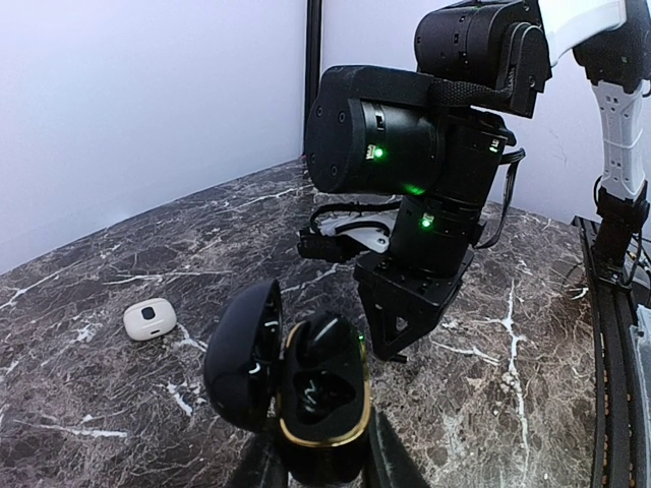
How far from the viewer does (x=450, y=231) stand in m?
0.21

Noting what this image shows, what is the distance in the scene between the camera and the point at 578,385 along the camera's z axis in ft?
0.82

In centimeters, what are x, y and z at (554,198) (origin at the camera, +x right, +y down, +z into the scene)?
(53.5, -10.5, 65.6)

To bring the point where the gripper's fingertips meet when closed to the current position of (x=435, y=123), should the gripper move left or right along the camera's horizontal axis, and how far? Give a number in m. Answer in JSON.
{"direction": "right", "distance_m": 0.062}

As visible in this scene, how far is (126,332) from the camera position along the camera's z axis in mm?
309

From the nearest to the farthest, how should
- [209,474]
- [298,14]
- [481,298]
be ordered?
[209,474] → [481,298] → [298,14]

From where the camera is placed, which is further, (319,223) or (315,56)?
(315,56)

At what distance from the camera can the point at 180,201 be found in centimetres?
62.6

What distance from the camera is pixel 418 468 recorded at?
19.8cm

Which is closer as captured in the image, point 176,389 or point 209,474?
point 209,474

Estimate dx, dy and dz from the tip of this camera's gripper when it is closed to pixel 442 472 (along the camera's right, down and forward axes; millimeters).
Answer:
(85, 103, 103)

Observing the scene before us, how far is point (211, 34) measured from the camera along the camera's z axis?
602mm

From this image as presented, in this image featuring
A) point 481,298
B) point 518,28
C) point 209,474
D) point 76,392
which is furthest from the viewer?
point 481,298

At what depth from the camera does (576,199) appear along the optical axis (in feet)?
2.05

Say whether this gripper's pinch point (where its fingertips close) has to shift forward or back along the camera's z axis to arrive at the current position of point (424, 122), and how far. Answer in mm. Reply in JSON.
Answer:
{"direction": "forward", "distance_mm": 78}

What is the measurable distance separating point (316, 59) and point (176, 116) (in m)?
0.45

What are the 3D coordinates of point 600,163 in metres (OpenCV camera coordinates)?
(0.609, -0.177, 0.563)

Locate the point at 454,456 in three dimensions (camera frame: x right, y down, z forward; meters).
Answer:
(0.098, 0.152, 0.206)

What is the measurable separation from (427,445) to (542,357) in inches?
6.50

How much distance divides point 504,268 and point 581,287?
12.4cm

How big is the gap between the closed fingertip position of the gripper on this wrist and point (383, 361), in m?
0.22

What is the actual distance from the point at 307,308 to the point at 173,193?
44.0cm

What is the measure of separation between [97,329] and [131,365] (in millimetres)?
73

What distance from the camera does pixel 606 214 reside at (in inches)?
16.37

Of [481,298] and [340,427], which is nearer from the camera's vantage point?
[340,427]

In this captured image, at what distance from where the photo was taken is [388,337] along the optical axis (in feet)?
0.90

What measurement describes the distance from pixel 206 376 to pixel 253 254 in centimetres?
39.0
